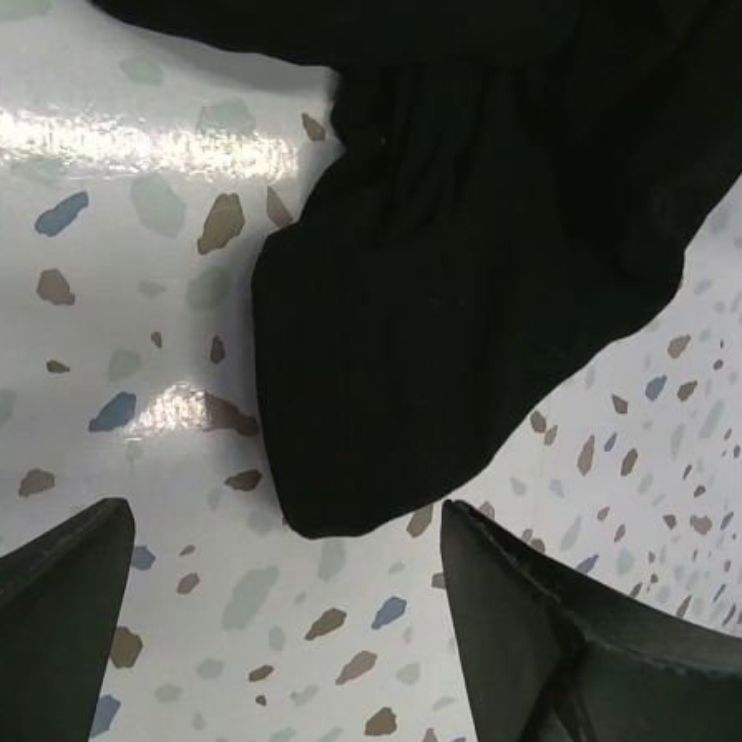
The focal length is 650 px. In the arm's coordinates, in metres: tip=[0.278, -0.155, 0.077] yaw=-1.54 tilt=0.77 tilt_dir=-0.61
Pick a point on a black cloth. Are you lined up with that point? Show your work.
Black cloth: pixel (543, 148)
Spot straight below the gripper: (182, 434)
Offset right in the image ≈ 0.132 m
Offset up in the image ≈ 0.093 m
Image right, in the arm's axes = (cos(yaw), sin(yaw)) = (cos(-1.54), sin(-1.54)) = (0.031, -1.000)
Image up, in the arm's axes = (-sin(yaw), cos(yaw)) = (1.000, 0.031)
Move = offset right × image right + offset up × image up = 0.132 × (0.031, -1.000) + 0.093 × (1.000, 0.031) = (0.097, -0.129) m
Goal = tip + move = (0.278, -0.155) + (0.097, -0.129) = (0.375, -0.284) m
Distance to move = √(0.097² + (-0.129)²) = 0.161 m
Lined up (within 0.02 m)? 0.161 ≥ 0.02, so no
